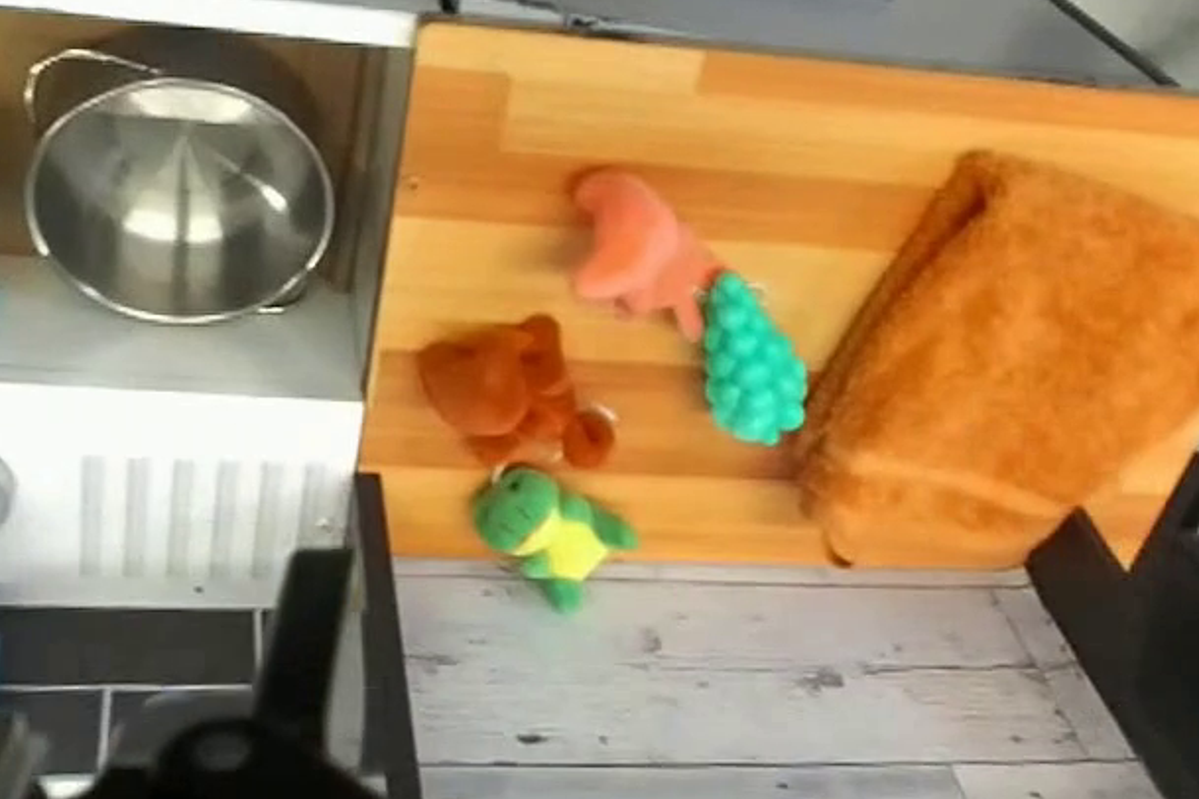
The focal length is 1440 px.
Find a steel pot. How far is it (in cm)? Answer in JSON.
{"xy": [174, 189], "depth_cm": 59.6}
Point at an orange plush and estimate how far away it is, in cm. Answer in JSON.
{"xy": [497, 376], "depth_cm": 54.5}
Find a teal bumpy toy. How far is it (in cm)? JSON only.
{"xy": [751, 363], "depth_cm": 56.5}
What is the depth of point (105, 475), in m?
0.594
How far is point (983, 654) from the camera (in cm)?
65.1
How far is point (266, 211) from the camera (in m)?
0.602
